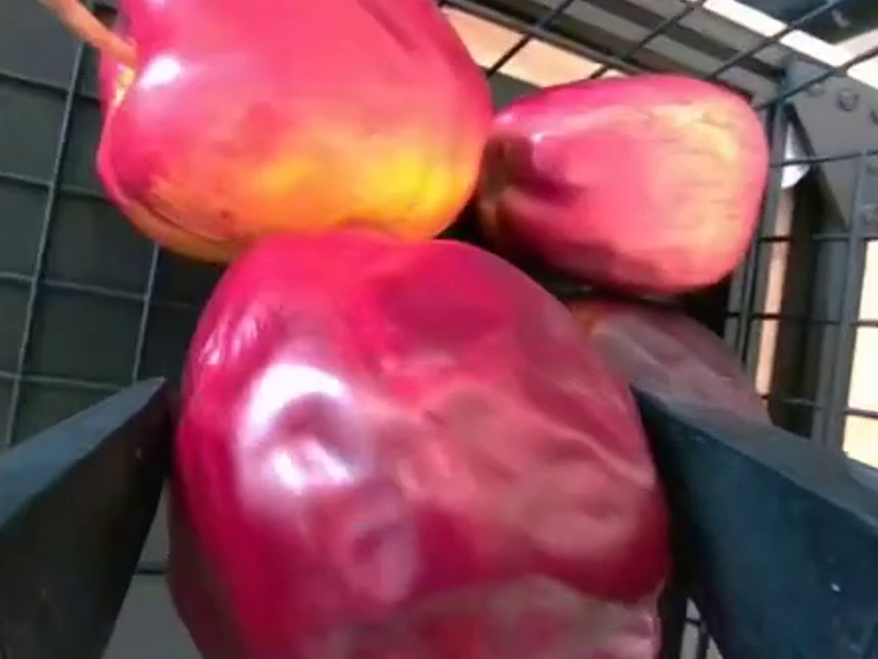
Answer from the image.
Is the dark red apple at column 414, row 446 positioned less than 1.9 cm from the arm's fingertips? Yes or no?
no
